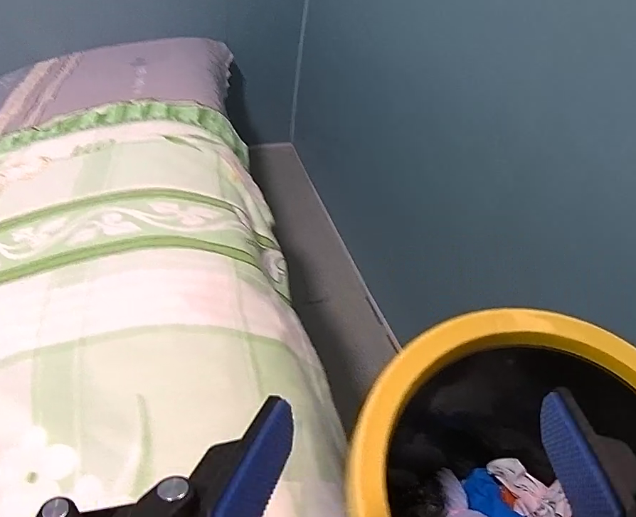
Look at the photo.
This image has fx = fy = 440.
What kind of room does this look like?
A bedroom
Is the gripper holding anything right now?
No, the jaws are open and not holding anything.
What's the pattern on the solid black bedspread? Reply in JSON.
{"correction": "the bedspread is not solid black", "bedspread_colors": ["pale green", "white", "pink"], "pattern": "floral with green bands"}
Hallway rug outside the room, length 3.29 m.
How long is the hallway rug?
3.29 m
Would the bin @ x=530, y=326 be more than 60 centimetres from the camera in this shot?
no
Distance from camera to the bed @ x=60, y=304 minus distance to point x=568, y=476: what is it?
23.8 centimetres
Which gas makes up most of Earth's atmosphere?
Nitrogen
